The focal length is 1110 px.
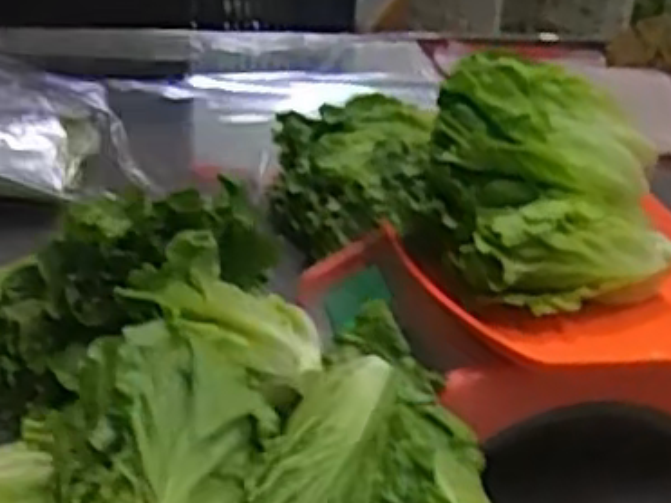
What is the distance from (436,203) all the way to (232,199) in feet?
0.52

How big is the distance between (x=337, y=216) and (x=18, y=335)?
35.5 cm

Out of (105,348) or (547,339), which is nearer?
(105,348)

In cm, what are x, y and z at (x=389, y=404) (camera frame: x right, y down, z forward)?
(3.1, 8.8, 64.4)

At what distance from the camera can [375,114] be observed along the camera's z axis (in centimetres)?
111.2

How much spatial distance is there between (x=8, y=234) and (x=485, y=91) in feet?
1.85

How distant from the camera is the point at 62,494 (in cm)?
64.1

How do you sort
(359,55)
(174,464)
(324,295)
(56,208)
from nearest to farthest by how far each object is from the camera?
(174,464) < (324,295) < (56,208) < (359,55)

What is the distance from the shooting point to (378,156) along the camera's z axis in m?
0.89

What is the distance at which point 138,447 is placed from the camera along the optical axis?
629 mm

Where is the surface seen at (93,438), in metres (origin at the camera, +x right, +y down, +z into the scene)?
(-0.144, 0.112, 0.652)

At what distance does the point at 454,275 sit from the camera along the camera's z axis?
2.441 ft

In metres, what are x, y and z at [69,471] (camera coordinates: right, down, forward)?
(-0.156, 0.129, 0.641)

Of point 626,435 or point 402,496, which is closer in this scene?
point 402,496

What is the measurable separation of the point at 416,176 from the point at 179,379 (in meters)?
0.23

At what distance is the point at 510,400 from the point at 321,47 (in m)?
0.96

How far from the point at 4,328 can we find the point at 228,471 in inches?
8.73

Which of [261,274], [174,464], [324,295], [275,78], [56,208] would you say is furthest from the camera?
[275,78]

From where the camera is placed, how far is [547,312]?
729 mm

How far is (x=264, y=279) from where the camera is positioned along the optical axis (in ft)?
2.71

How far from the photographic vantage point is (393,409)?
2.130 ft

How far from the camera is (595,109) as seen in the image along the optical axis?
2.634 feet

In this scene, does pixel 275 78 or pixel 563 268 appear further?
pixel 275 78
